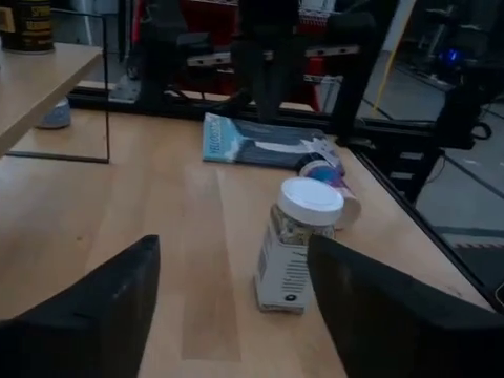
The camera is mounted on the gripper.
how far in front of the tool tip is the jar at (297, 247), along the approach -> 11.7 centimeters.
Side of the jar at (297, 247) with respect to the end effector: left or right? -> Right.
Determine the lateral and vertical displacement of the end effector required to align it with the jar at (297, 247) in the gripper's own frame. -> 5.5 centimeters right; 6.3 centimeters down.
